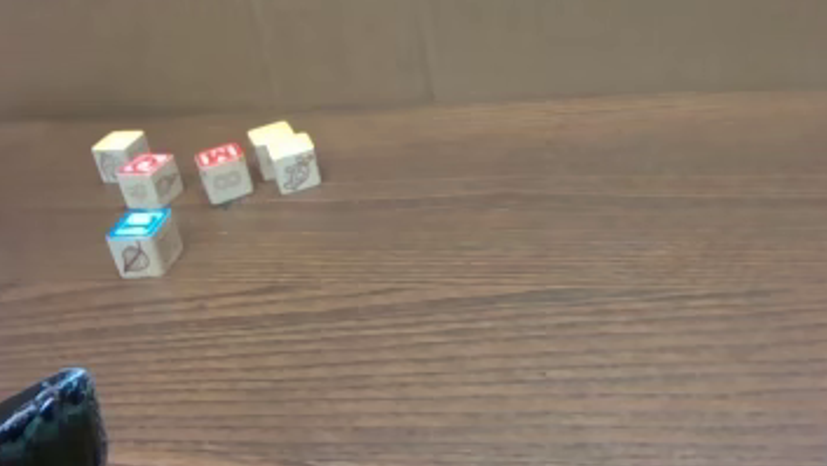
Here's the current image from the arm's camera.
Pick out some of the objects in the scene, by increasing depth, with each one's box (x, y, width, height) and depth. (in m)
1. pale wooden cube: [108, 208, 75, 71]; 0.454 m
2. pale wooden cube: [117, 152, 66, 56]; 0.531 m
3. pale wooden cube: [197, 143, 56, 61]; 0.532 m
4. pale wooden cube: [267, 133, 54, 61]; 0.534 m
5. pale wooden cube: [91, 131, 59, 52]; 0.574 m

